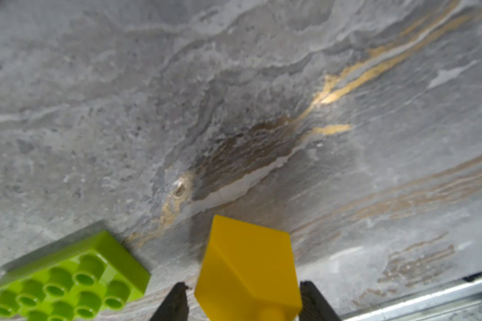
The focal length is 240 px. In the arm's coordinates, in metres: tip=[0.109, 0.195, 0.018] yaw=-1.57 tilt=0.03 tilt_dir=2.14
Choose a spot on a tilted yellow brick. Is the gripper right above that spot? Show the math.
Tilted yellow brick: pixel (248, 277)
Spot straight below the gripper: (247, 296)
Gap right in the picture ≈ 0.001 m
Gap up in the picture ≈ 0.023 m
Picture right, in the arm's axes = (cos(yaw), sin(yaw)) = (cos(-1.57), sin(-1.57)) = (0.001, -1.000)
Picture up, in the arm's axes = (-sin(yaw), cos(yaw)) = (1.000, 0.001)
Move = gap right × picture right + gap up × picture up = 0.001 × (0.001, -1.000) + 0.023 × (1.000, 0.001) = (0.023, -0.001) m
Target = tip + move = (0.109, 0.195) + (0.023, -0.001) = (0.132, 0.194) m
Distance to move = √(0.023² + (-0.001)²) = 0.023 m
Lined up (within 0.02 m)? 0.023 ≥ 0.02, so no
